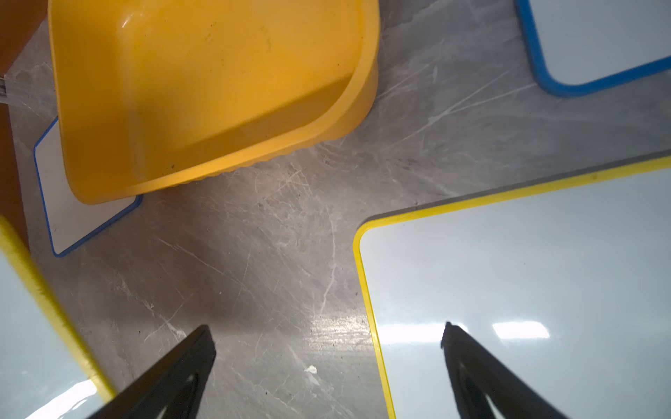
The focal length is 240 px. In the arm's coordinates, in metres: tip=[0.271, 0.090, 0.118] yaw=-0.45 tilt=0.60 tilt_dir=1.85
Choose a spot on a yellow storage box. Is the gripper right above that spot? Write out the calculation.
Yellow storage box: pixel (196, 88)
Where the gripper would land: (385, 267)
Offset right in the image ≈ -0.210 m
Offset up in the image ≈ 0.168 m
Image right, in the arm's axes = (cos(yaw), sin(yaw)) = (cos(-0.45), sin(-0.45)) = (0.900, -0.435)
Image up, in the arm's axes = (-sin(yaw), cos(yaw)) = (0.435, 0.900)
Move = offset right × image right + offset up × image up = -0.210 × (0.900, -0.435) + 0.168 × (0.435, 0.900) = (-0.116, 0.243) m
Goal = tip + move = (0.271, 0.090) + (-0.116, 0.243) = (0.155, 0.333) m
Length of the move = √((-0.116)² + 0.243²) = 0.269 m
Lined up (within 0.02 m)? 0.269 ≥ 0.02, so no
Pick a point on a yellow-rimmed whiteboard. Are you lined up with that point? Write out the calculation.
Yellow-rimmed whiteboard: pixel (541, 265)
Where the gripper would land: (385, 267)
Offset right in the image ≈ 0.101 m
Offset up in the image ≈ 0.013 m
Image right, in the arm's axes = (cos(yaw), sin(yaw)) = (cos(-0.45), sin(-0.45)) = (0.900, -0.435)
Image up, in the arm's axes = (-sin(yaw), cos(yaw)) = (0.435, 0.900)
Move = offset right × image right + offset up × image up = 0.101 × (0.900, -0.435) + 0.013 × (0.435, 0.900) = (0.097, -0.032) m
Goal = tip + move = (0.271, 0.090) + (0.097, -0.032) = (0.368, 0.058) m
Length of the move = √(0.097² + (-0.032)²) = 0.102 m
Lined up (within 0.02 m)? 0.102 ≥ 0.02, so no
